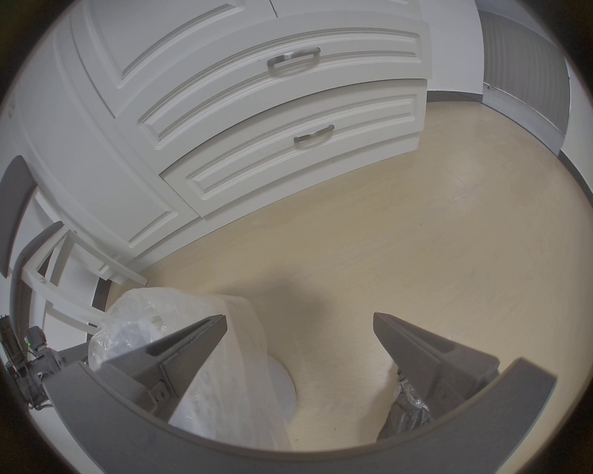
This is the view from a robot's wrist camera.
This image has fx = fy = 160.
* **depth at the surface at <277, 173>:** 42.1 cm.
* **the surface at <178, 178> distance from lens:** 34.3 cm.
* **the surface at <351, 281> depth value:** 30.4 cm.
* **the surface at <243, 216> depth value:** 52.1 cm.
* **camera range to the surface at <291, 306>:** 31.2 cm.
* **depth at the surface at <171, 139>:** 26.1 cm.
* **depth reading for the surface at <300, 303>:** 31.1 cm.
